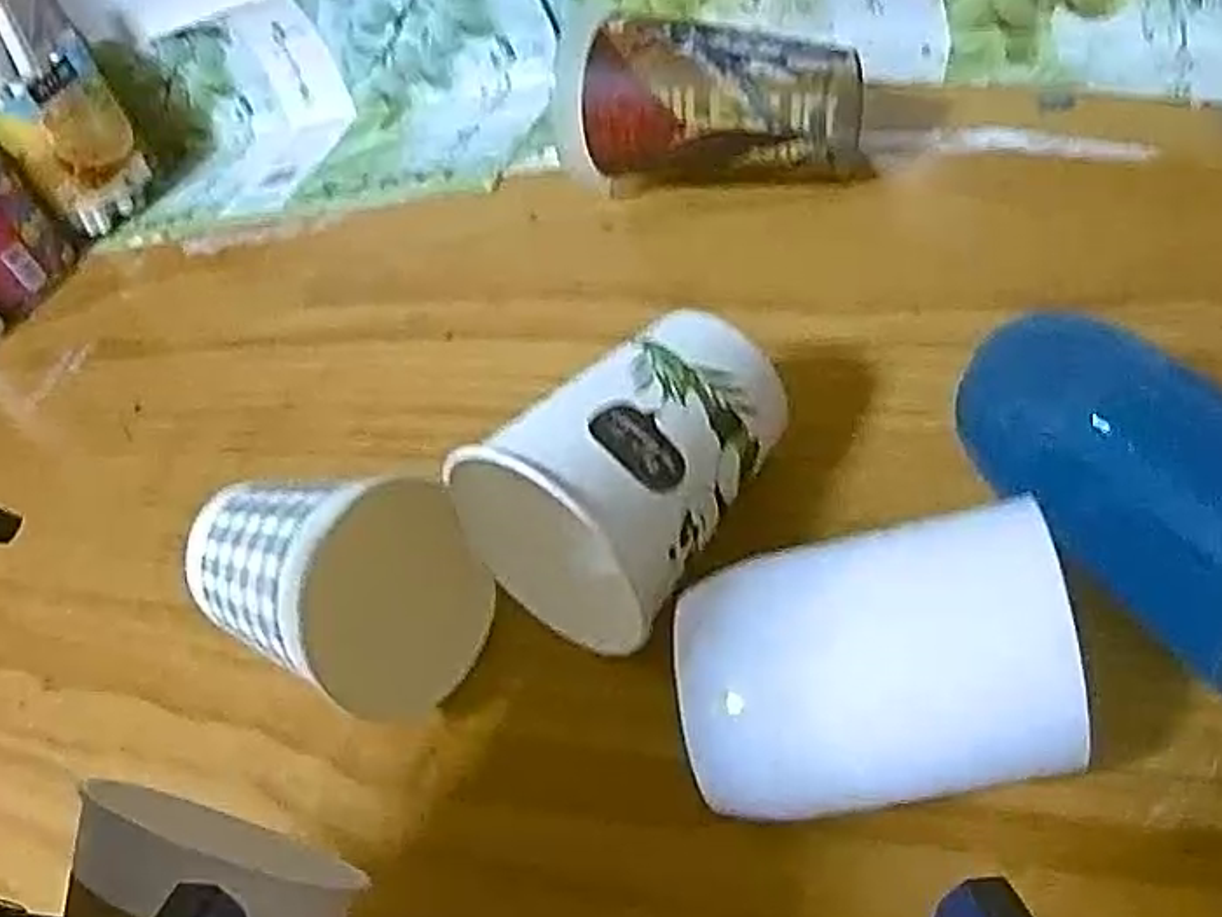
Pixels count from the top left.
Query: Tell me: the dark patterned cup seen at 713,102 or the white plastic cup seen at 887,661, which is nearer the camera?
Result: The white plastic cup.
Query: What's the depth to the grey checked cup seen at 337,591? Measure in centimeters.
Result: Approximately 28.2 cm.
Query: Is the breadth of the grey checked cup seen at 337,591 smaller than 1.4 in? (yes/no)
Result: No.
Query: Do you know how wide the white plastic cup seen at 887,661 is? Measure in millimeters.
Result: Approximately 61 mm.
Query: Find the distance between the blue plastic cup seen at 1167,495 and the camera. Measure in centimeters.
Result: Approximately 21.2 cm.
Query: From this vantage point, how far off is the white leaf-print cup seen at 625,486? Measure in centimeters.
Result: Approximately 26.7 cm.
